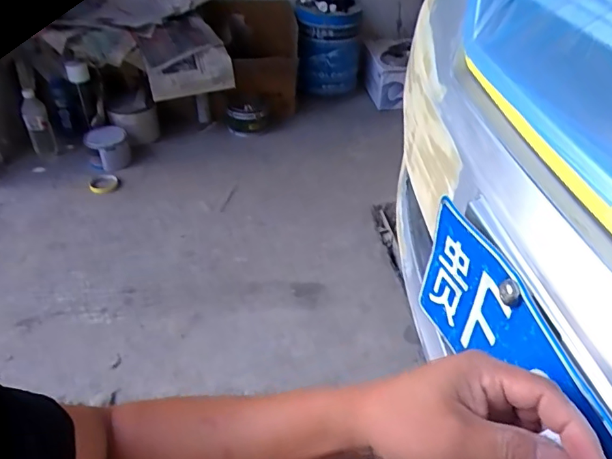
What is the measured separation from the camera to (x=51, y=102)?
5.237 feet

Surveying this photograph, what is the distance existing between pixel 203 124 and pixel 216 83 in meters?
0.351

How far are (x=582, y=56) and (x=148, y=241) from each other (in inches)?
43.89

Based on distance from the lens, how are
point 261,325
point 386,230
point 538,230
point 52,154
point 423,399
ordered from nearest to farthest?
point 423,399 < point 538,230 < point 261,325 < point 386,230 < point 52,154

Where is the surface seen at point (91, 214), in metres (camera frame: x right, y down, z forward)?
(-0.604, -0.043, 1.383)

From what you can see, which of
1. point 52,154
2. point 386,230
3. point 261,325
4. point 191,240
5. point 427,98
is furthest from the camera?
point 52,154

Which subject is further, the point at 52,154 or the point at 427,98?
the point at 52,154

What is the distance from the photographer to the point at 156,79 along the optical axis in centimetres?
143.3

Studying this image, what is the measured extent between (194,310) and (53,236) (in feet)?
1.591

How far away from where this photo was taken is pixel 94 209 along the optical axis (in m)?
1.393

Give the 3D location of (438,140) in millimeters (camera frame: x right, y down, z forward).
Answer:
(137, -92, 510)

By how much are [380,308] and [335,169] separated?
1.801 feet

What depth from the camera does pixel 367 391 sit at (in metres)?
0.301

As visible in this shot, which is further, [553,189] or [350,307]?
[350,307]

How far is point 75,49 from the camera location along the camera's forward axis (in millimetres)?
1403

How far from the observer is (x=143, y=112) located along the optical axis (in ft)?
5.152

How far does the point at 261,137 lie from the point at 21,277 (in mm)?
830

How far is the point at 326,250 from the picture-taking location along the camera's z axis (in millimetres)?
1296

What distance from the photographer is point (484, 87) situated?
0.458m

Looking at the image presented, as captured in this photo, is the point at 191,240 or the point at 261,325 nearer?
the point at 261,325

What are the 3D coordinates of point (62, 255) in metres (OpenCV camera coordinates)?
(-0.630, 0.067, 1.268)

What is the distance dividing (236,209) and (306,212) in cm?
20.8

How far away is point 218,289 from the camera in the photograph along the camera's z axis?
1192 mm
